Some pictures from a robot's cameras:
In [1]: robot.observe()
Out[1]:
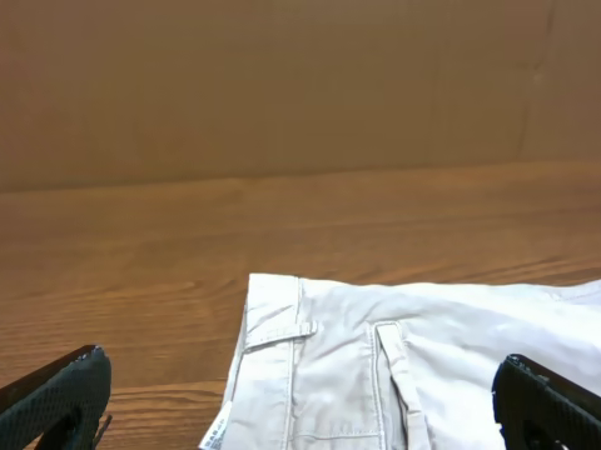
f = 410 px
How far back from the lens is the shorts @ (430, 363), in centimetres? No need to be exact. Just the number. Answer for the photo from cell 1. 26
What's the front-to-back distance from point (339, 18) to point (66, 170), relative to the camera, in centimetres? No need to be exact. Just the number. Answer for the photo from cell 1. 10
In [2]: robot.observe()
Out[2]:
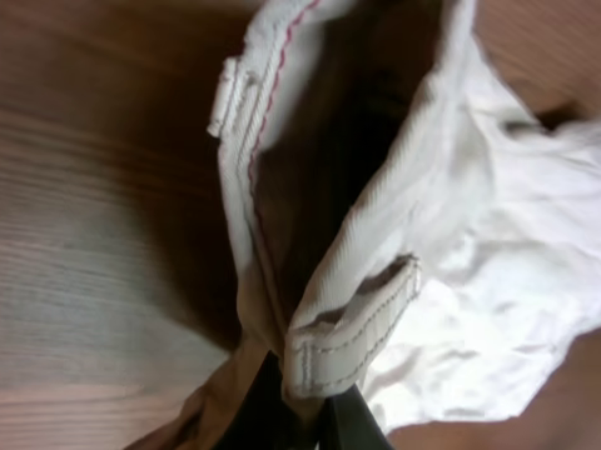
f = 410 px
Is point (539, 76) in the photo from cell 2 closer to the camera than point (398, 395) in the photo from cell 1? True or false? false
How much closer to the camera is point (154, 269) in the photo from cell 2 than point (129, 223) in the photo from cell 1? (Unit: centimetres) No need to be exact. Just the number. 27
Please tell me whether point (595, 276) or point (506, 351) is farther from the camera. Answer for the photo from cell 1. point (595, 276)
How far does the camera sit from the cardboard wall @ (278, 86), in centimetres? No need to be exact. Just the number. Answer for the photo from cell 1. 56
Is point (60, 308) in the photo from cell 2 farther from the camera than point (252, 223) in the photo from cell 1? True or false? false
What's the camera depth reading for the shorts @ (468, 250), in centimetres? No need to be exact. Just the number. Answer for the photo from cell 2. 31
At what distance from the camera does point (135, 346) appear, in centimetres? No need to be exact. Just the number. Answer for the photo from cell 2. 26
